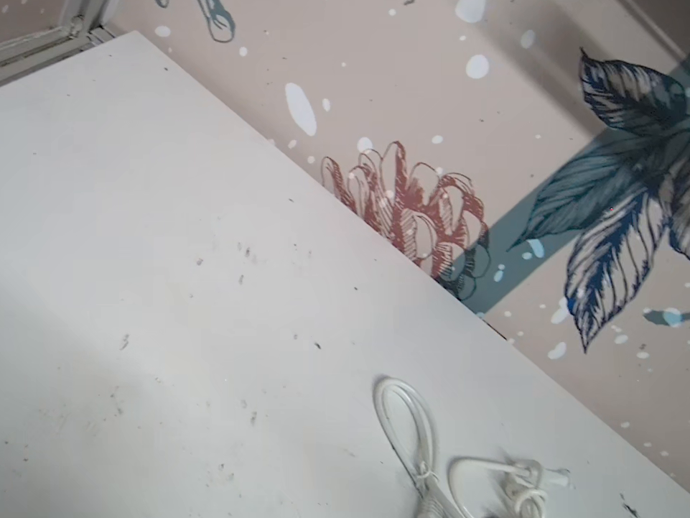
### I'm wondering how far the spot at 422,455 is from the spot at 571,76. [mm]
~414 mm

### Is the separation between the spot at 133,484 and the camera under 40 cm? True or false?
True

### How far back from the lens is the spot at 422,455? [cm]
~42.5 cm

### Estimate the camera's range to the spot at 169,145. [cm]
~44.3 cm

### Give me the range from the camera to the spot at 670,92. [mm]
~605 mm

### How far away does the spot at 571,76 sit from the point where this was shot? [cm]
~59.6 cm

